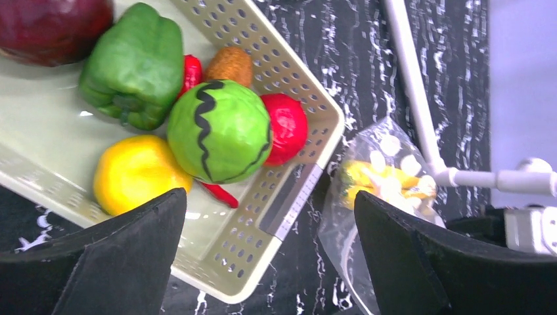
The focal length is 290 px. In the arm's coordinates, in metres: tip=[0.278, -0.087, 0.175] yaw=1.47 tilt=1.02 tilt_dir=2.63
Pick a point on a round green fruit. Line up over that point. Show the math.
Round green fruit: pixel (219, 121)
Spot straight below the gripper: (213, 185)
Error right in the image: about -0.005 m, after correcting for the viewing angle (in raw pixels, the point is right of the landing spot)
Error up in the image: about 0.045 m
Image right, in the arm's axes = (cos(yaw), sin(yaw)) = (cos(1.47), sin(1.47)) = (0.101, 0.995)
Image up, in the arm's axes = (-sin(yaw), cos(yaw)) = (-0.995, 0.101)
Move = error right * image right + error up * image up = -0.005 * (0.101, 0.995) + 0.045 * (-0.995, 0.101) = (-0.045, 0.000) m
Target = tip + move = (0.278, -0.087) + (-0.045, 0.000) = (0.233, -0.087) m
Length of the move = sqrt((-0.045)^2 + 0.000^2) = 0.045 m
Already lined up (within 0.02 m)? 0.045 >= 0.02, so no
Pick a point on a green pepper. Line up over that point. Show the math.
Green pepper: pixel (132, 75)
Spot straight below the gripper: (213, 185)
Error right in the image: about -0.055 m
Error up in the image: about 0.078 m
Image right, in the arm's axes = (cos(yaw), sin(yaw)) = (cos(1.47), sin(1.47)) = (0.101, 0.995)
Image up, in the arm's axes = (-sin(yaw), cos(yaw)) = (-0.995, 0.101)
Move = error right * image right + error up * image up = -0.055 * (0.101, 0.995) + 0.078 * (-0.995, 0.101) = (-0.083, -0.047) m
Target = tip + move = (0.278, -0.087) + (-0.083, -0.047) = (0.195, -0.134) m
Length of the move = sqrt((-0.083)^2 + (-0.047)^2) = 0.095 m
Already lined up (within 0.02 m)? 0.095 >= 0.02, so no
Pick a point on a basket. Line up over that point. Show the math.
Basket: pixel (56, 134)
Spot straight below the gripper: (213, 185)
Error right in the image: about -0.104 m
Error up in the image: about 0.040 m
Image right, in the arm's axes = (cos(yaw), sin(yaw)) = (cos(1.47), sin(1.47)) = (0.101, 0.995)
Image up, in the arm's axes = (-sin(yaw), cos(yaw)) = (-0.995, 0.101)
Move = error right * image right + error up * image up = -0.104 * (0.101, 0.995) + 0.040 * (-0.995, 0.101) = (-0.050, -0.099) m
Target = tip + move = (0.278, -0.087) + (-0.050, -0.099) = (0.228, -0.186) m
Length of the move = sqrt((-0.050)^2 + (-0.099)^2) = 0.111 m
Already lined up (within 0.02 m)? 0.111 >= 0.02, so no
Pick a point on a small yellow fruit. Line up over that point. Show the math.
Small yellow fruit: pixel (140, 172)
Spot straight below the gripper: (213, 185)
Error right in the image: about -0.047 m
Error up in the image: about 0.009 m
Image right, in the arm's axes = (cos(yaw), sin(yaw)) = (cos(1.47), sin(1.47)) = (0.101, 0.995)
Image up, in the arm's axes = (-sin(yaw), cos(yaw)) = (-0.995, 0.101)
Move = error right * image right + error up * image up = -0.047 * (0.101, 0.995) + 0.009 * (-0.995, 0.101) = (-0.014, -0.046) m
Target = tip + move = (0.278, -0.087) + (-0.014, -0.046) = (0.264, -0.133) m
Length of the move = sqrt((-0.014)^2 + (-0.046)^2) = 0.048 m
Already lined up (within 0.02 m)? 0.048 >= 0.02, so no
